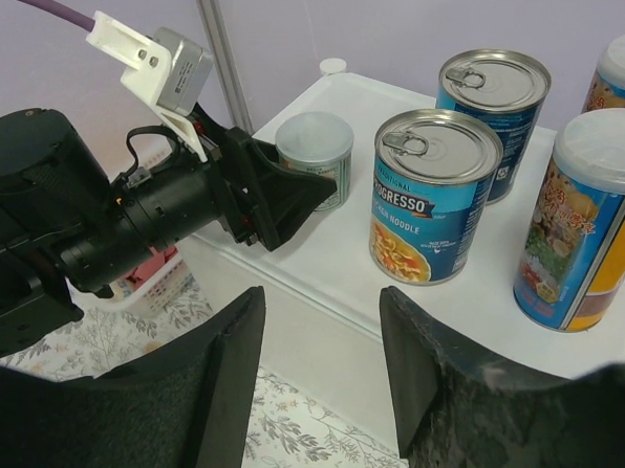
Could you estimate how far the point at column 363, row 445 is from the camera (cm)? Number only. 53.0
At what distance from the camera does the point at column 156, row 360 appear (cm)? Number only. 8.2
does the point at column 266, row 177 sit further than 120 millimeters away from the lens yep
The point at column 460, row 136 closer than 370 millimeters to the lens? yep
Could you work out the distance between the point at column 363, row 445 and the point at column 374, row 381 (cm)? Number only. 21.8
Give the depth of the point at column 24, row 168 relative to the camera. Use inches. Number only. 8.3
